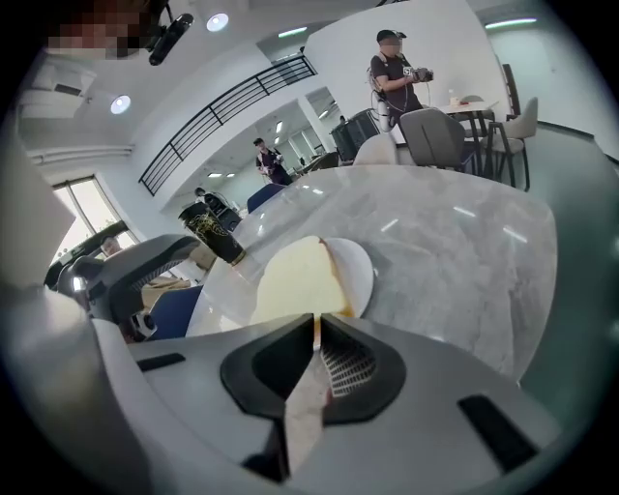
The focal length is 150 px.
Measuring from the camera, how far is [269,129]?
357.0 centimetres

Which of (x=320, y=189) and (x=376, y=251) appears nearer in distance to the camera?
(x=376, y=251)

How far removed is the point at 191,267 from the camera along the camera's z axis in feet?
10.862

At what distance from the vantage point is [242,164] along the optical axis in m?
4.323

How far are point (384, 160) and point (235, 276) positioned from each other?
1.977ft

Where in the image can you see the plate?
(356,266)

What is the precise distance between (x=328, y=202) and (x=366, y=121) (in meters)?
3.246

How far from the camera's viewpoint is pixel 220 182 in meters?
4.315

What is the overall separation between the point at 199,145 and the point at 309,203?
4.557 metres

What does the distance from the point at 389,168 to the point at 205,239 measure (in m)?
0.483

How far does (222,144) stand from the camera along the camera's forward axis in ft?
9.729

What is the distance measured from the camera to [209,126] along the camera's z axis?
264.4 centimetres

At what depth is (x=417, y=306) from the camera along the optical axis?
93mm

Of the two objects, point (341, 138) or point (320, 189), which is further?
point (341, 138)

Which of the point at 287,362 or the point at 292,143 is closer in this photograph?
the point at 287,362

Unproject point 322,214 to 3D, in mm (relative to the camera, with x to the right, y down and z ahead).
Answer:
(17, -62, 289)

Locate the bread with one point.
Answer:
(295,276)

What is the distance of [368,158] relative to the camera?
0.554 m

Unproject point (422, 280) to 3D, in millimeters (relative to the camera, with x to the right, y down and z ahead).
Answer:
(91, 30, 105)
